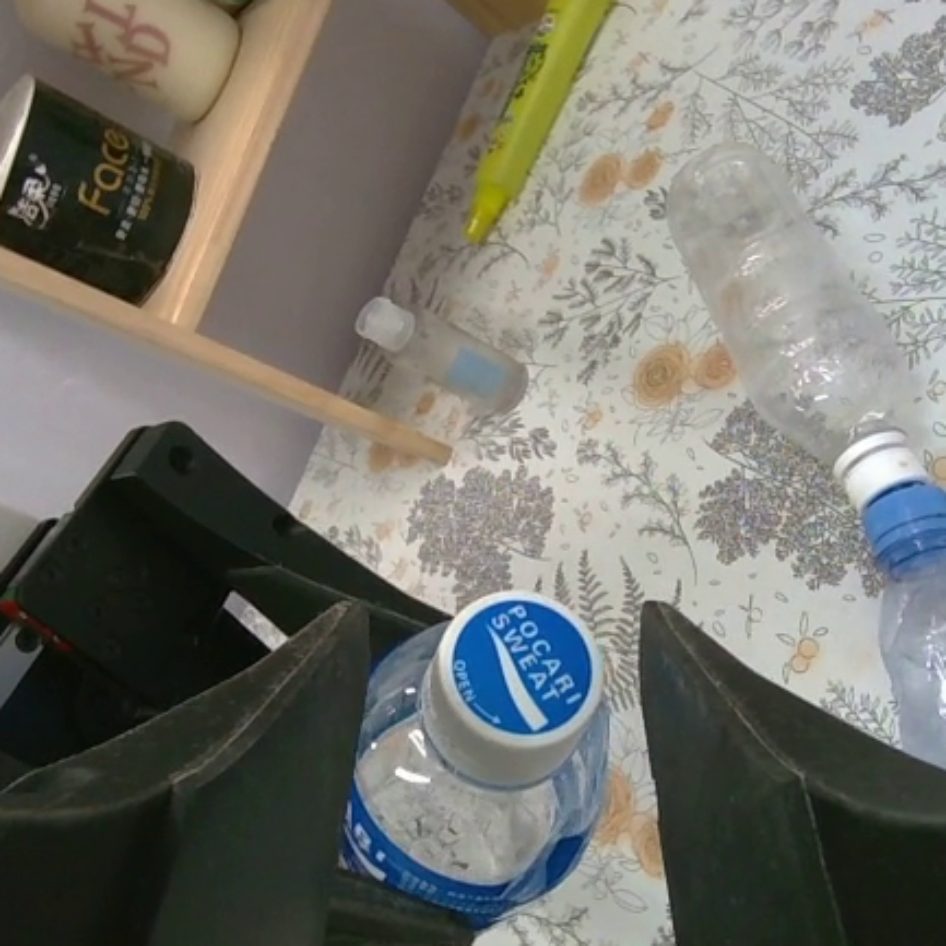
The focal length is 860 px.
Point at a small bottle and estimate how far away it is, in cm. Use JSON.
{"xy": [446, 370], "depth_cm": 55.0}
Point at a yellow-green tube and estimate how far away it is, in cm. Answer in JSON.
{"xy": [542, 66], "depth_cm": 63.4}
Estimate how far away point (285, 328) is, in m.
0.76
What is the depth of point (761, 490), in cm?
42.2
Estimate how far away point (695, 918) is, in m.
0.10
